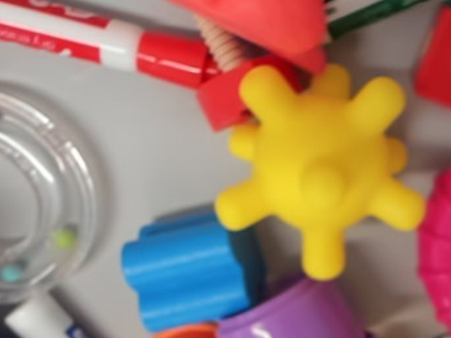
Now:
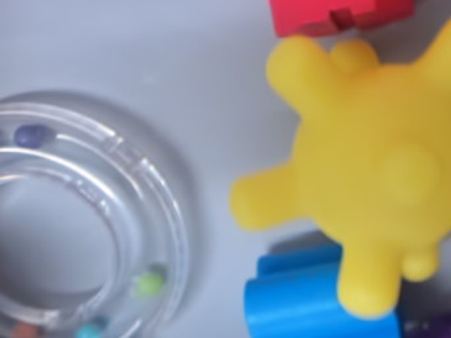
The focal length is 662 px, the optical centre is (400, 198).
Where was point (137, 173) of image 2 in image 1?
[61, 153]
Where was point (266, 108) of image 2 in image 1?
[168, 112]
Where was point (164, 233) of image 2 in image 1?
[78, 200]
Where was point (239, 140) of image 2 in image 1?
[145, 134]
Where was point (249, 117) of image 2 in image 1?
[154, 117]
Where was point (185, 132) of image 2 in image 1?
[103, 124]
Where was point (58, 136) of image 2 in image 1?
[4, 118]
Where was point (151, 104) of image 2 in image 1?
[78, 99]
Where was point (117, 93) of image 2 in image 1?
[52, 89]
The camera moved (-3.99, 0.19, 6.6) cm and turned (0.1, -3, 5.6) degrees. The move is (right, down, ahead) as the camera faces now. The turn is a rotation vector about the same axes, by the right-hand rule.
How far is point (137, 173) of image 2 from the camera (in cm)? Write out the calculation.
Same point in image 1: (61, 153)
Lens distortion: small
Without the rotation = (61, 153) rotated by (-0.1, 3, -5.6) degrees = (101, 186)
Parallax in x = 101 - 137 = -36 px
Pixels from centre = 101 - 400 = -299 px
Depth = (focal length * move right - pixels from centre * move ahead) / parallax = (662 * (-3.99) - (-299) * 6.6) / (-36) = (-2641.38 - (-1973.4)) / (-36) = -667.98 / (-36) = 18.6 cm
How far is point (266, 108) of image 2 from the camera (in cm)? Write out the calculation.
Same point in image 1: (168, 112)
Lens distortion: small
Without the rotation = (168, 112) rotated by (-0.1, 3, -5.6) degrees = (199, 136)
Parallax in x = 199 - 266 = -67 px
Pixels from centre = 199 - 400 = -201 px
Depth = (focal length * move right - pixels from centre * move ahead) / parallax = (662 * (-3.99) - (-201) * 6.6) / (-67) = (-2641.38 - (-1326.6)) / (-67) = -1314.78 / (-67) = 19.6 cm
